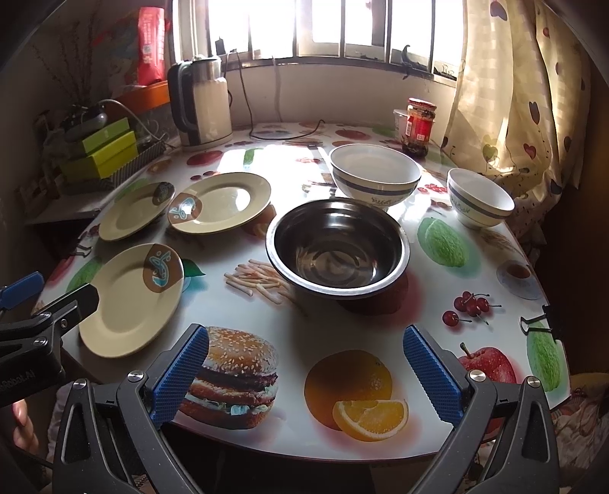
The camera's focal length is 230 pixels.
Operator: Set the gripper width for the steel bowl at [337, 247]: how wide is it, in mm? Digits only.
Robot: 126
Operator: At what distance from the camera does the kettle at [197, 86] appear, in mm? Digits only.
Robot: 388
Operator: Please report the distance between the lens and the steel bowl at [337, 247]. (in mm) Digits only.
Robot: 244
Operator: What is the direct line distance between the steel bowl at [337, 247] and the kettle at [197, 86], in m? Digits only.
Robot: 0.497
